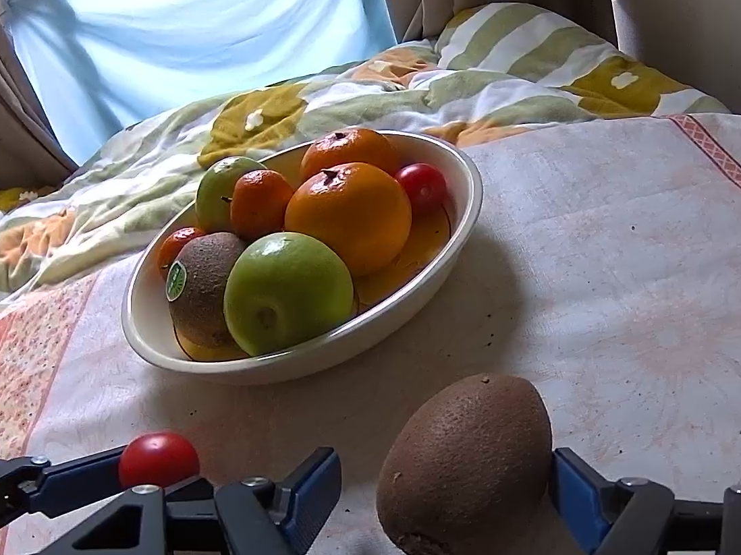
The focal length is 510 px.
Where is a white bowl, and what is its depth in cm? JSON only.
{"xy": [146, 317], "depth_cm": 23.2}
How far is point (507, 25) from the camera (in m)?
0.923
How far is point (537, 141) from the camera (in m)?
0.325
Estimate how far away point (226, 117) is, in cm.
92.5
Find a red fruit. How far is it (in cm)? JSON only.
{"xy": [157, 458], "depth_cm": 14.8}
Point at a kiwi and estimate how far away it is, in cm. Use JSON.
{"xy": [465, 473], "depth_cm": 13.4}
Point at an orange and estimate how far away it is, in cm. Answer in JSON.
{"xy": [352, 208], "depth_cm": 21.5}
